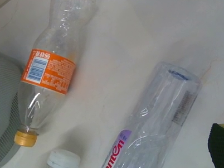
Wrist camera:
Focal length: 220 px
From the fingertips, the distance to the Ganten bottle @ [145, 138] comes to 14.4 cm.
